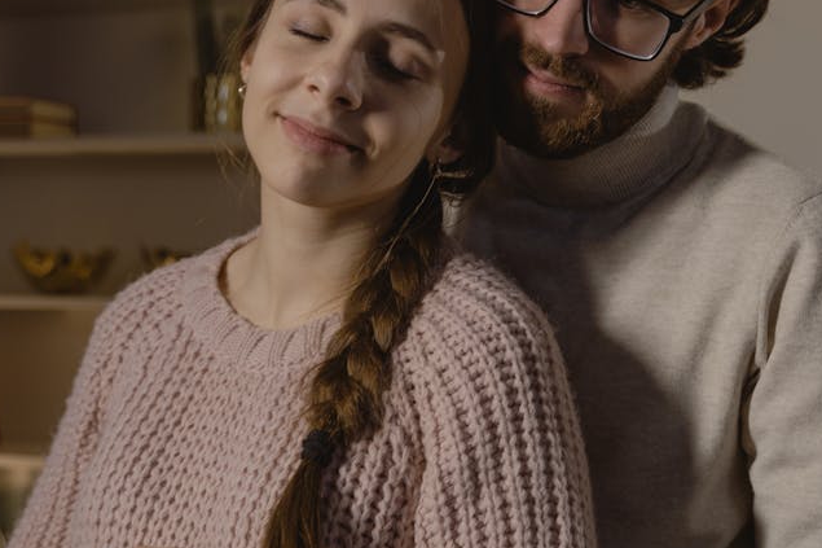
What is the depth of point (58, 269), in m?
3.291
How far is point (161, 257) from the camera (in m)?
3.289
